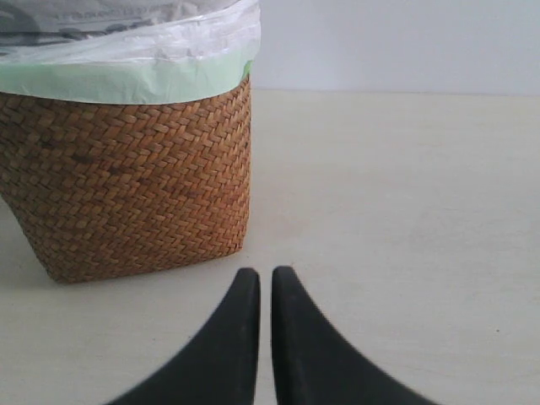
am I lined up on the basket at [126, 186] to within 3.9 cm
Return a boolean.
false
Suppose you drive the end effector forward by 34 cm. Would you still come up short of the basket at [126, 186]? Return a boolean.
false
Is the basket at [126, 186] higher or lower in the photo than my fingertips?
higher
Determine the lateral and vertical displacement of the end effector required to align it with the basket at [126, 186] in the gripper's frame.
9.3 cm to the left / 2.6 cm down
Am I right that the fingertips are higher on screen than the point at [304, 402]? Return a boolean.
true
